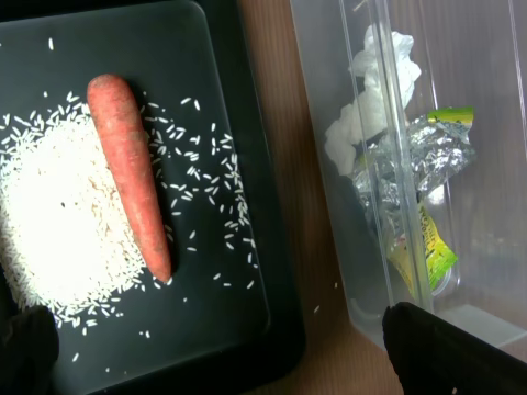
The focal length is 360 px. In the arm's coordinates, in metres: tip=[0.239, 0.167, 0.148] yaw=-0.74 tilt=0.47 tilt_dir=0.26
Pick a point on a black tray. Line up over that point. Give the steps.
Black tray: pixel (226, 345)
Where the gripper would land: (159, 236)
Gap right in the image ~ 0.051 m
Gap up in the image ~ -0.088 m
Image right, in the arm's axes = (cos(yaw), sin(yaw)) = (cos(-0.74), sin(-0.74)) = (0.738, -0.674)
Image up, in the arm's axes = (-sin(yaw), cos(yaw)) = (0.674, 0.738)
Move = gap right * image right + gap up * image up = 0.051 * (0.738, -0.674) + (-0.088) * (0.674, 0.738) = (-0.022, -0.099) m
Target = tip + move = (0.239, 0.167) + (-0.022, -0.099) = (0.217, 0.068) m
Distance to move = sqrt((-0.022)**2 + (-0.099)**2) = 0.101 m
Lined up before moving (within 0.02 m)? 0.101 >= 0.02, so no
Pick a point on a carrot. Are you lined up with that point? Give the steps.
Carrot: pixel (111, 99)
Where the gripper would land: (159, 236)
Gap right in the image ~ -0.029 m
Gap up in the image ~ 0.086 m
Image right, in the arm's axes = (cos(yaw), sin(yaw)) = (cos(-0.74), sin(-0.74)) = (0.738, -0.674)
Image up, in the arm's axes = (-sin(yaw), cos(yaw)) = (0.674, 0.738)
Move = gap right * image right + gap up * image up = -0.029 * (0.738, -0.674) + 0.086 * (0.674, 0.738) = (0.037, 0.083) m
Target = tip + move = (0.239, 0.167) + (0.037, 0.083) = (0.276, 0.250) m
Distance to move = sqrt(0.037**2 + 0.083**2) = 0.091 m
Lined up (within 0.02 m)? 0.091 >= 0.02, so no
